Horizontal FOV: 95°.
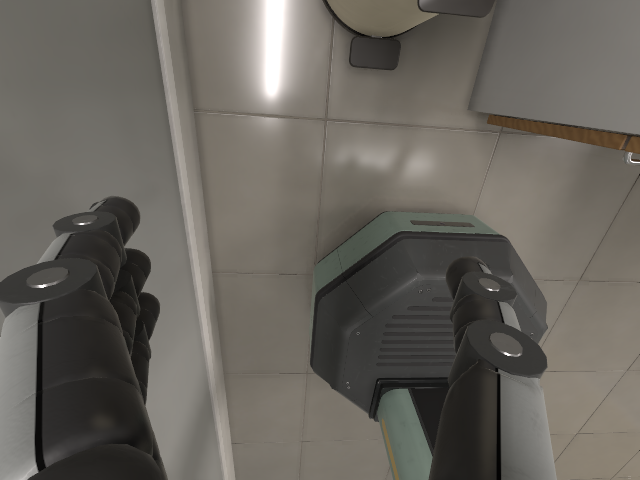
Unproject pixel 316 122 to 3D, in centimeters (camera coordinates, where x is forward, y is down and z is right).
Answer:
(64.4, -25.5, -0.8)

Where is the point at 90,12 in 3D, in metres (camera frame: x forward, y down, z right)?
(0.324, -0.249, -0.251)

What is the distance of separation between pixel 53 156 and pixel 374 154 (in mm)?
565

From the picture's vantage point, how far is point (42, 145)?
0.27m

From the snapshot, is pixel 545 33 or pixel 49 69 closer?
pixel 49 69

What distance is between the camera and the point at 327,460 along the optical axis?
1.27 metres

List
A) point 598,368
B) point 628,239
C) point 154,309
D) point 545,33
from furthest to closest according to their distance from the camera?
point 598,368 > point 628,239 > point 545,33 > point 154,309

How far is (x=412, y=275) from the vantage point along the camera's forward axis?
0.55 m

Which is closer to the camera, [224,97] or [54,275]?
[54,275]

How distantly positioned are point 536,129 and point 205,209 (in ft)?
2.21

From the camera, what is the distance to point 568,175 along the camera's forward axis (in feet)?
2.43

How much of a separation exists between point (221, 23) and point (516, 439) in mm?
700

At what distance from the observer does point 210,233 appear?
2.453 feet

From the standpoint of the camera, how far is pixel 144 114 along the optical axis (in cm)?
44.6

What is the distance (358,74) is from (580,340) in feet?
3.77

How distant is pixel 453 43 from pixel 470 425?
721mm

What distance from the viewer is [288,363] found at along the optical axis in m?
0.98

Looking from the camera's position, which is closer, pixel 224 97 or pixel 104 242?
pixel 104 242

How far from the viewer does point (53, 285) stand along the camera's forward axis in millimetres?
63

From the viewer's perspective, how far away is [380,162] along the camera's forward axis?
69.3 cm

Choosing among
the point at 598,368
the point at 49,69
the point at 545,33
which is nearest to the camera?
the point at 49,69

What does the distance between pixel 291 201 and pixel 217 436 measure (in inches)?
32.50

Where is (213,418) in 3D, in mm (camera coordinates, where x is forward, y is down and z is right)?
(926, 558, -333)
